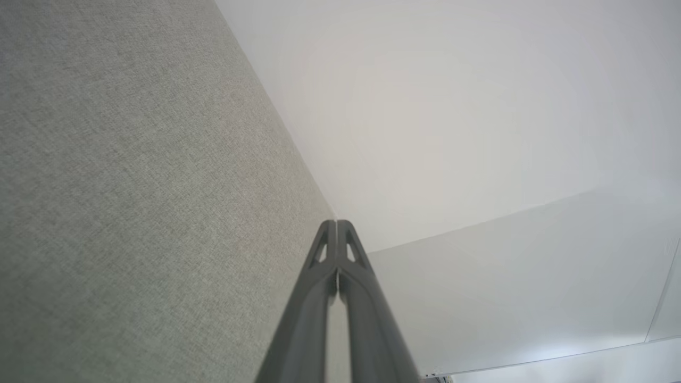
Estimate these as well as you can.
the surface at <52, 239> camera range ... 0.118 metres
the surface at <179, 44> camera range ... 0.239 metres
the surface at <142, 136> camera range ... 0.174 metres
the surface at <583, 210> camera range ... 0.719 metres
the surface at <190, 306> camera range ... 0.171 metres
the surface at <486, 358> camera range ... 1.147 metres
